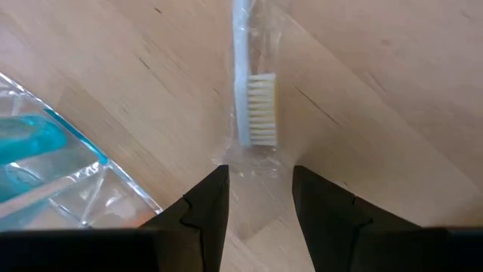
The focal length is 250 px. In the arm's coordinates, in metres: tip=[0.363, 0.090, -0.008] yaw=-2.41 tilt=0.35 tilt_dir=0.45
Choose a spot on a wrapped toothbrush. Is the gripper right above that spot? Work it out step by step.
Wrapped toothbrush: pixel (253, 106)
Where the gripper would land: (264, 175)
Offset right in the image ≈ -0.004 m
Offset up in the image ≈ 0.031 m
Image right, in the arm's axes = (cos(yaw), sin(yaw)) = (cos(-2.41), sin(-2.41)) = (-0.744, -0.668)
Image up, in the arm's axes = (-sin(yaw), cos(yaw)) = (0.668, -0.744)
Move = offset right × image right + offset up × image up = -0.004 × (-0.744, -0.668) + 0.031 × (0.668, -0.744) = (0.024, -0.020) m
Target = tip + move = (0.363, 0.090) + (0.024, -0.020) = (0.387, 0.070) m
Length of the move = √(0.024² + (-0.020)²) = 0.031 m
Lined up (within 0.02 m)? 0.031 ≥ 0.02, so no
